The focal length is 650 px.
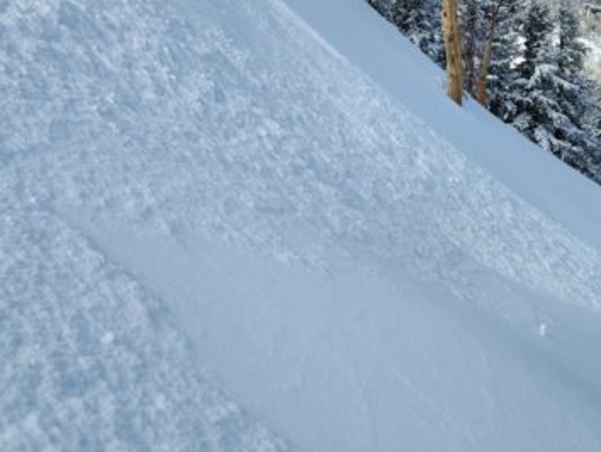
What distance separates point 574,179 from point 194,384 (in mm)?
7749

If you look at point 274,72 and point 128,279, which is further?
point 274,72

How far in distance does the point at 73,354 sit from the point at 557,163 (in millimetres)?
8255

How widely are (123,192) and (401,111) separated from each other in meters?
3.71

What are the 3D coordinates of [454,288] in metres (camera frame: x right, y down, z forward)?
(1.00, 0.38, 4.12)

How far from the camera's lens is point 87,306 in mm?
2566

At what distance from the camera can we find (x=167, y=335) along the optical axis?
2.63m

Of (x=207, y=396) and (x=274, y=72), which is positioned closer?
(x=207, y=396)

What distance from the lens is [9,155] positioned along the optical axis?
306 centimetres

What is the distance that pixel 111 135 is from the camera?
141 inches

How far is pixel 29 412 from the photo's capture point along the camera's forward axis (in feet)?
6.99

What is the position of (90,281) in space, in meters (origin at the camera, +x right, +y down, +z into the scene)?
(-0.80, 0.20, 2.67)

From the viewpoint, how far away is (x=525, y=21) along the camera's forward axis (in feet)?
75.7

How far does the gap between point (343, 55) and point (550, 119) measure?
54.5 ft

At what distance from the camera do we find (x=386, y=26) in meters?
10.8

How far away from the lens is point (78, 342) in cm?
242

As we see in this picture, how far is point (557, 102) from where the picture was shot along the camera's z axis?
21680 millimetres

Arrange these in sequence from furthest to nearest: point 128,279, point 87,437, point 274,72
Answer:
point 274,72, point 128,279, point 87,437

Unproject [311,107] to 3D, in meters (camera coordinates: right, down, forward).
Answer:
(0.11, -1.00, 5.34)

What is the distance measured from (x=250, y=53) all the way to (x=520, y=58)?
68.5ft

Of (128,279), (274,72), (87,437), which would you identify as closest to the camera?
(87,437)

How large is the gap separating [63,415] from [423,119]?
5223 millimetres
